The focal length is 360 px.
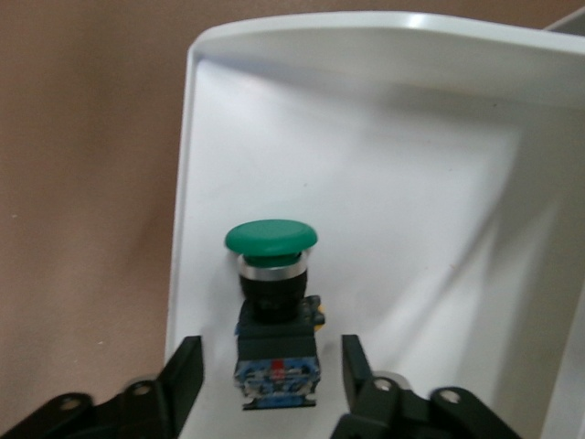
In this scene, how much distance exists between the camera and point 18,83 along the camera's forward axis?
22.9cm

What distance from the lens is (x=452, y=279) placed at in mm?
180

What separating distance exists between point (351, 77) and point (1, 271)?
0.273m

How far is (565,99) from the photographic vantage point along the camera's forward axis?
0.490ft

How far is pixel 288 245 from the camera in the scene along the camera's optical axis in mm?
144

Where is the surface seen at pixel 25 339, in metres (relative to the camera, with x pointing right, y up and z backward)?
(-0.202, -0.089, -0.263)

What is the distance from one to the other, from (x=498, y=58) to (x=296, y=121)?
80mm

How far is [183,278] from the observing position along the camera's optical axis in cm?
16.7

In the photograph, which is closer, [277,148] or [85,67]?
[277,148]

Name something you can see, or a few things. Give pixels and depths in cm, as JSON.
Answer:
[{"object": "button", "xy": [271, 315], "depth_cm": 15.2}]

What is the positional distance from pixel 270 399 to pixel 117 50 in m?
0.227

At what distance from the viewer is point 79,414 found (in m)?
0.099

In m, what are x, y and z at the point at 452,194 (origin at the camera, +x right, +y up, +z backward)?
(0.076, 0.013, -0.169)

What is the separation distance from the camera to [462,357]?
0.607ft

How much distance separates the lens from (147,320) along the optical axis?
0.262 meters

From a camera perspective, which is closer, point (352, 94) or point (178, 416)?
point (178, 416)

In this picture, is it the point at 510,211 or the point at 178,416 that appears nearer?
the point at 178,416

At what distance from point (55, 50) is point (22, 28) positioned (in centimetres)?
2.2
